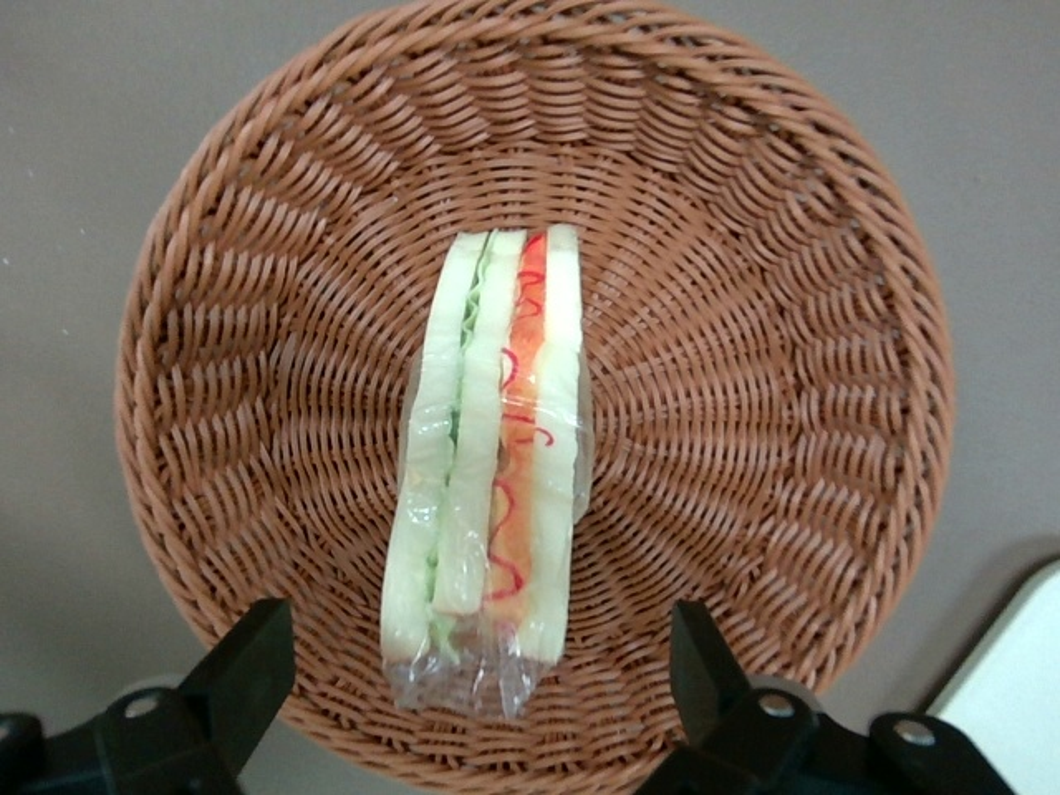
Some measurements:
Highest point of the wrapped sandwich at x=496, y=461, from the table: 129 millimetres
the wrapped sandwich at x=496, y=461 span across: 52 millimetres
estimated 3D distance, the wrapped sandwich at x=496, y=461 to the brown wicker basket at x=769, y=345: 137 millimetres
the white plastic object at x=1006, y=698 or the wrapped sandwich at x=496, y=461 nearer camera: the wrapped sandwich
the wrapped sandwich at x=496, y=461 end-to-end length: 155 millimetres
